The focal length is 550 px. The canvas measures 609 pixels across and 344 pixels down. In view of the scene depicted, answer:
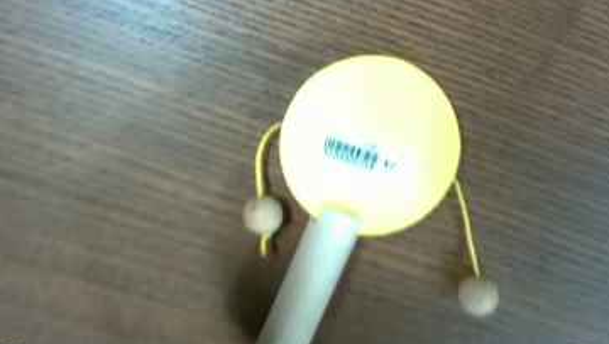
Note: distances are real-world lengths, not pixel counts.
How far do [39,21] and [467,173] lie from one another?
13.3 cm

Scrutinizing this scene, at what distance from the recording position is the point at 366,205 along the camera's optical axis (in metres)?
0.155

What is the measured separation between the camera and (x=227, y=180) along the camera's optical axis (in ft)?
0.548

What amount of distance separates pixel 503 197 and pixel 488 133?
0.067 feet

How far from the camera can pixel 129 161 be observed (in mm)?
167

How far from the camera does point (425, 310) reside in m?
0.175

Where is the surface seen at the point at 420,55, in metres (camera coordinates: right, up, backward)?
(0.033, 0.033, -0.157)

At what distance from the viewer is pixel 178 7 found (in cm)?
15.6

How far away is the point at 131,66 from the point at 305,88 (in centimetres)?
5.3

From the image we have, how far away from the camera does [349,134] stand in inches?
5.98

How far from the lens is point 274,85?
0.525 ft

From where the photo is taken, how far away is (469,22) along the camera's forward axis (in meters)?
0.154

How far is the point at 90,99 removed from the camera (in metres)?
0.163

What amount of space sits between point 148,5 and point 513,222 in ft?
0.411

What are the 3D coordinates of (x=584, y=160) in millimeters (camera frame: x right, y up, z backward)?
(82, 3, -162)

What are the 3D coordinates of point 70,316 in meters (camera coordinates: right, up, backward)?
(-0.078, -0.048, -0.180)

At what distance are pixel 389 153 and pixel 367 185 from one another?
1.1 centimetres

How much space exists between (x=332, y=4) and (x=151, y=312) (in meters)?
0.112
